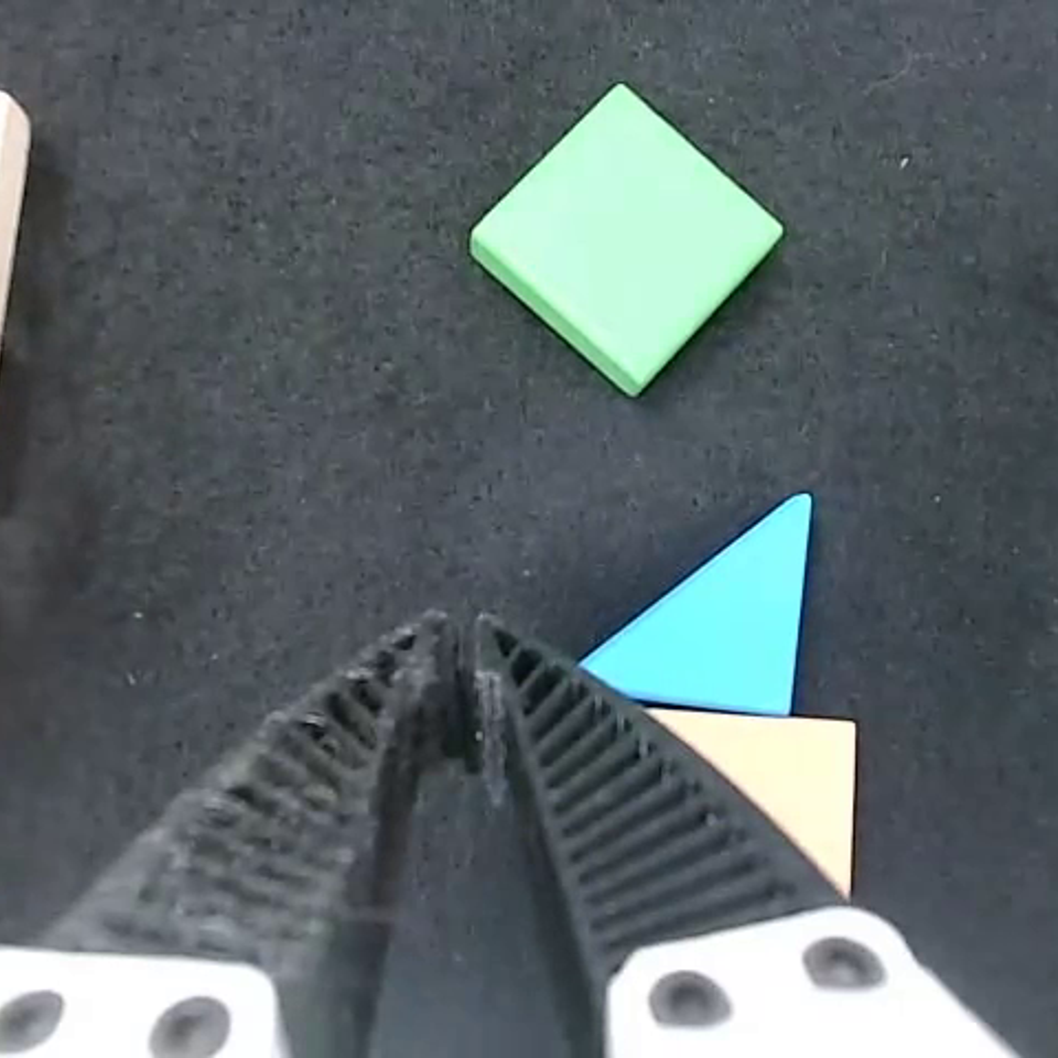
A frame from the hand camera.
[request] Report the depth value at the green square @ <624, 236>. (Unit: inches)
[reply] Somewhere near 6.1in.
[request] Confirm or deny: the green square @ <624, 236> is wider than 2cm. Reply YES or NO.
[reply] YES
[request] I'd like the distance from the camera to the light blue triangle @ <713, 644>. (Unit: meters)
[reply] Looks like 0.149m.
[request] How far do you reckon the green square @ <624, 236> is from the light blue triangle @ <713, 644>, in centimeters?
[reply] It's about 6.4cm.
